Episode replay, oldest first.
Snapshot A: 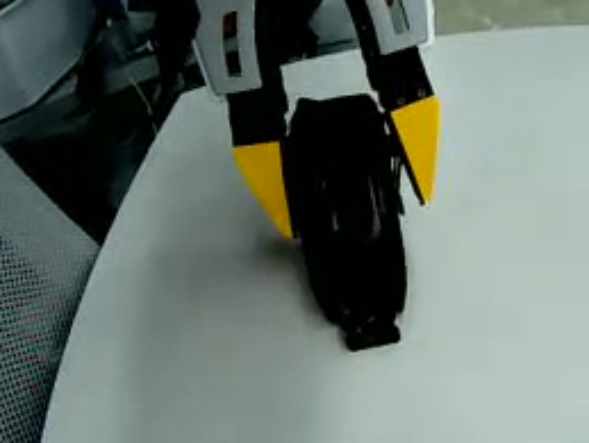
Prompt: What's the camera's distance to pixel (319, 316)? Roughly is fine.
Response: 9 inches from the camera.

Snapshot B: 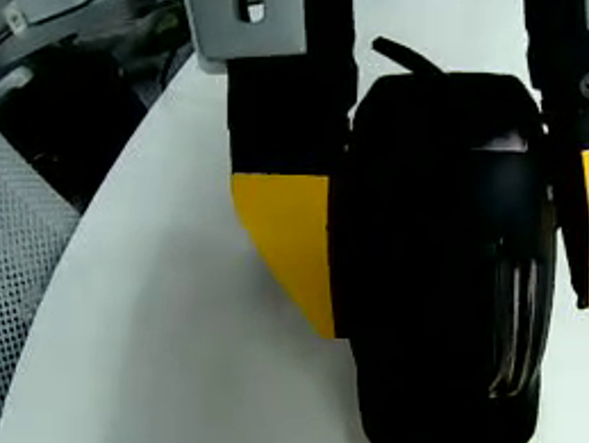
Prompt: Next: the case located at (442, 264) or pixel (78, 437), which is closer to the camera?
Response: The case located at (442, 264), I think.

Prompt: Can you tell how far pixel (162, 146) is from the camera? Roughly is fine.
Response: It's about 11 inches away.

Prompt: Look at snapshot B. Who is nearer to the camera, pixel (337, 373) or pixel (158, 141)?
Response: Pixel (337, 373), by the look of it.

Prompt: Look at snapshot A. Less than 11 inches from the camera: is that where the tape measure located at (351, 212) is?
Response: yes

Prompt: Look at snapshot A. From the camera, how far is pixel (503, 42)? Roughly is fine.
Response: Pixel (503, 42) sits about 18 inches away.

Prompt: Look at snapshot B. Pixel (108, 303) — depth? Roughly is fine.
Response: Its depth is about 8 inches.

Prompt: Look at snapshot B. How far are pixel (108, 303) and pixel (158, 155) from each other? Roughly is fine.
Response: About 4 inches, straight-line.

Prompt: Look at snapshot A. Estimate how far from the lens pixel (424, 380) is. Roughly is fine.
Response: Approximately 7 inches.

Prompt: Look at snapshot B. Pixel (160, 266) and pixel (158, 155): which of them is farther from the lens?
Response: Pixel (158, 155) is deeper.

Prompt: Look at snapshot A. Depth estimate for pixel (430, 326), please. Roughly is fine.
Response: Maybe 8 inches.

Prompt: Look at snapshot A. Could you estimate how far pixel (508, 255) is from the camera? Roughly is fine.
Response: It's about 9 inches away.

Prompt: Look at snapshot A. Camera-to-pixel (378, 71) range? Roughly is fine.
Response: 7 inches from the camera.

